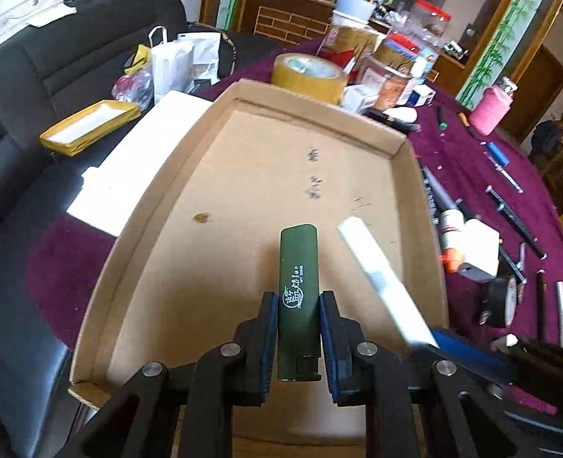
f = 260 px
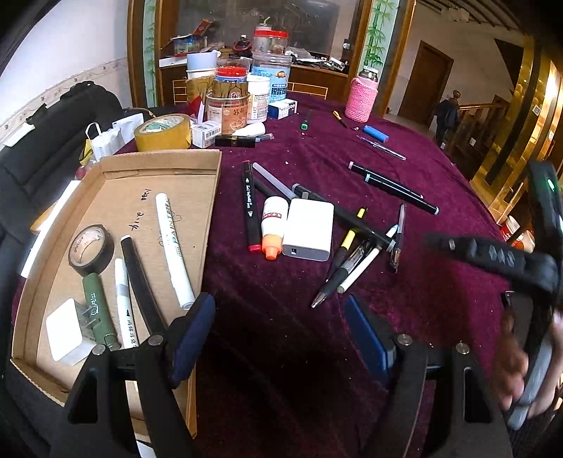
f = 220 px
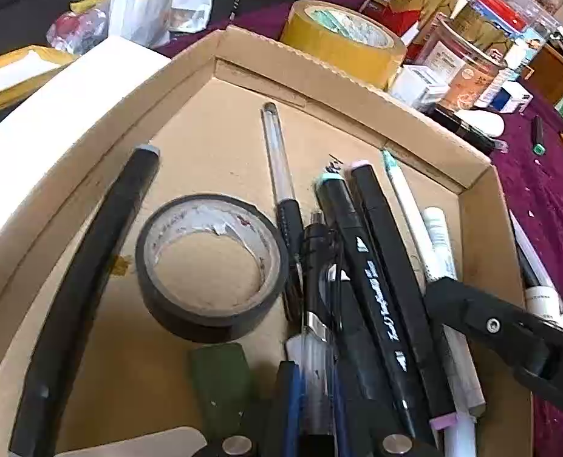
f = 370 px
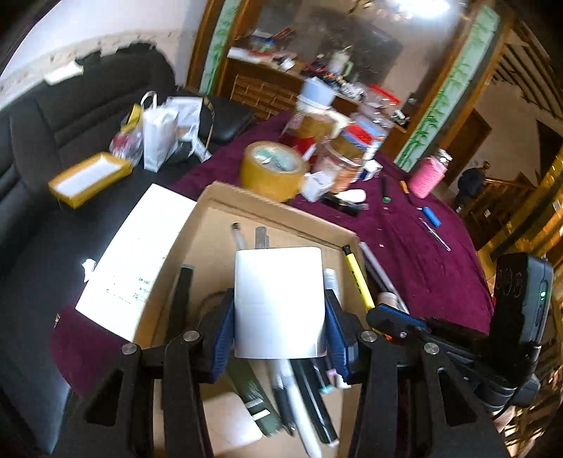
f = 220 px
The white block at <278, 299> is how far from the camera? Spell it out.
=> Ten centimetres.
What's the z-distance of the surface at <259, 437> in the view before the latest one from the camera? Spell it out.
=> Eight centimetres.
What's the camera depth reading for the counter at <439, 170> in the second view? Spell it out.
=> Forty-six centimetres.
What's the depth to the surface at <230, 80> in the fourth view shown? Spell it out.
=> One hundred nine centimetres.
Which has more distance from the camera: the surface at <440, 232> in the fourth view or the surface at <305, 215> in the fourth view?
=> The surface at <440, 232> in the fourth view.
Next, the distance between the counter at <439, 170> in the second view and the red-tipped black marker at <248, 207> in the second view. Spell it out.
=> Fifty-six centimetres.
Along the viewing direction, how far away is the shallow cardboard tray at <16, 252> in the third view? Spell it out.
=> Eleven centimetres.
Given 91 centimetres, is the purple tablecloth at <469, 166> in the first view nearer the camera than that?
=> Yep.
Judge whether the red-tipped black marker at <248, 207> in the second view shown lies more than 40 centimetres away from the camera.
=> Nope.
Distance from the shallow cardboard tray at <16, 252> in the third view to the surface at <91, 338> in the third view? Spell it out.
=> Four centimetres.
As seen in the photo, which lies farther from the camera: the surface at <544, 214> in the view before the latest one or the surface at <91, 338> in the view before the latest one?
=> The surface at <544, 214> in the view before the latest one.
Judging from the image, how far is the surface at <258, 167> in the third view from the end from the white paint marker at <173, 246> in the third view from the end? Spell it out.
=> Eighteen centimetres.
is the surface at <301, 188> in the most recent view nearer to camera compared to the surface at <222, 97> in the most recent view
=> Yep.
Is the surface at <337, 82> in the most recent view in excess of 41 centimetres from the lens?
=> Yep.
